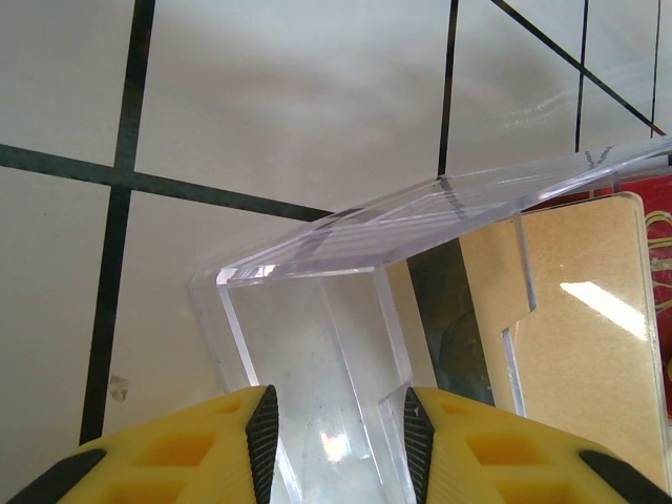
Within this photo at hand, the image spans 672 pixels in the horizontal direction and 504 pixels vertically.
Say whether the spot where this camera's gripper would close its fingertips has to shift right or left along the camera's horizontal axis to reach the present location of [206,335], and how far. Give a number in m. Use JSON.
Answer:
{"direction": "left", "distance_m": 0.032}

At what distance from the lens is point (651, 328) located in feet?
0.300

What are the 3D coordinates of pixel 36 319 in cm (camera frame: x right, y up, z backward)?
(-5.8, -1.3, -8.0)

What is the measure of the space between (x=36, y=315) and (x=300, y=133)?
0.244ft

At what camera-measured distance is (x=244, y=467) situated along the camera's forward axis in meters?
0.066

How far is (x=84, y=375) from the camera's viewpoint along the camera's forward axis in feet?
0.277

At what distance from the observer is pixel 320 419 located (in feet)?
0.383

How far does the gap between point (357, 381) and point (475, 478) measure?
0.068 metres

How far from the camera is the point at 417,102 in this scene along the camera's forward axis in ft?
0.459

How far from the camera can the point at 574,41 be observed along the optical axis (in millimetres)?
204

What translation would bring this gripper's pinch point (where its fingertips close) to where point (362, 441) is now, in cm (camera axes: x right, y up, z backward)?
(0.7, -2.2, -3.2)

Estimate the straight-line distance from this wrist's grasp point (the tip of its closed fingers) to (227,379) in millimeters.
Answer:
29

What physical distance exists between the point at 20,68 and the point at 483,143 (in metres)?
0.145

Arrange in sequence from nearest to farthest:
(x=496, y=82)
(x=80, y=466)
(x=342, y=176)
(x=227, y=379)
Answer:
(x=80, y=466) < (x=227, y=379) < (x=342, y=176) < (x=496, y=82)

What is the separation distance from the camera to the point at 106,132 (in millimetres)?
86

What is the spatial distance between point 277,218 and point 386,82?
5.9 cm

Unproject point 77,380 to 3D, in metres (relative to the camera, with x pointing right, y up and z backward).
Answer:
(-0.052, -0.026, -0.084)

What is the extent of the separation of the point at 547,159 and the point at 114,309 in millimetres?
186

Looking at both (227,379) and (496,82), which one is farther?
(496,82)

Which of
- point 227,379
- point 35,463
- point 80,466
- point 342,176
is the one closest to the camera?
point 80,466

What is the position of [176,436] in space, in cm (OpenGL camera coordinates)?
(-2.7, -3.1, -7.1)

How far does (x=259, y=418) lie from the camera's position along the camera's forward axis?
7.7 centimetres

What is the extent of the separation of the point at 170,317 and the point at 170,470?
0.138 ft

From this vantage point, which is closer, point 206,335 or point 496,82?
point 206,335

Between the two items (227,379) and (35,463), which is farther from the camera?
(227,379)

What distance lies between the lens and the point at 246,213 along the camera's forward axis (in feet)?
0.343

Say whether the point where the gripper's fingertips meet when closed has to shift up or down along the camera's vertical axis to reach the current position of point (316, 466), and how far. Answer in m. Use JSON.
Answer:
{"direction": "down", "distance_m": 0.025}
